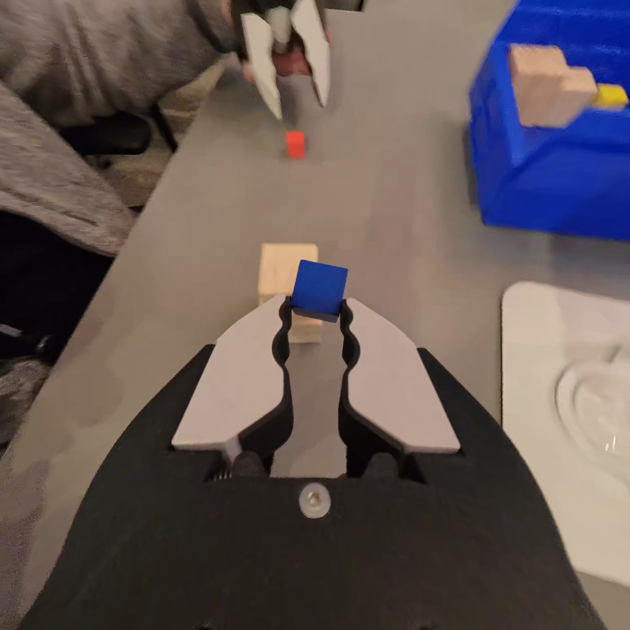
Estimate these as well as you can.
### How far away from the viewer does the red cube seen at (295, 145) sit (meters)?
0.329

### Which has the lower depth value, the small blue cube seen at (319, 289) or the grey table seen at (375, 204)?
small blue cube

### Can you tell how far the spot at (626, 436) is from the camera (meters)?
0.211

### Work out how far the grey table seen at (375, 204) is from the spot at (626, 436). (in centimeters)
30.7

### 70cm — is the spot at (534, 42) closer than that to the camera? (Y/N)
Y

